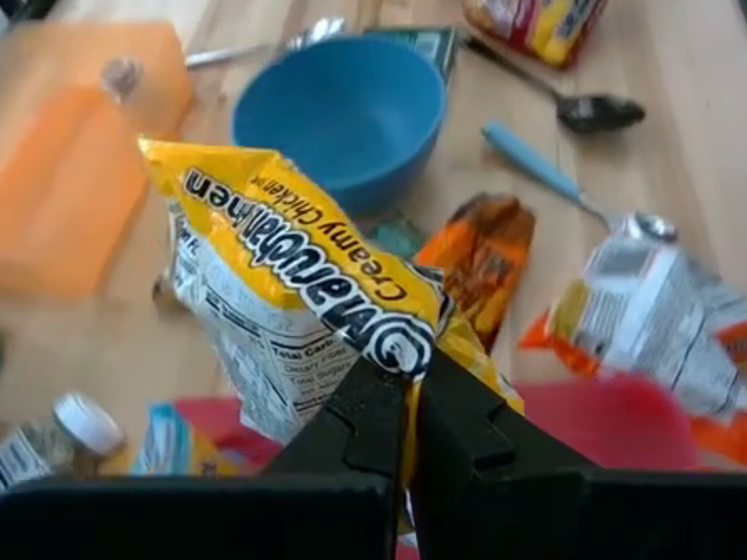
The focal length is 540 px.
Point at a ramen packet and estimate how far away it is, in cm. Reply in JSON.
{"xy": [535, 2], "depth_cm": 43.1}
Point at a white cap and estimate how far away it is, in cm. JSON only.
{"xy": [82, 417], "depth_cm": 31.6}
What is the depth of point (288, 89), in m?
0.418
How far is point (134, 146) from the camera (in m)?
0.449
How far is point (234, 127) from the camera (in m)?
0.376
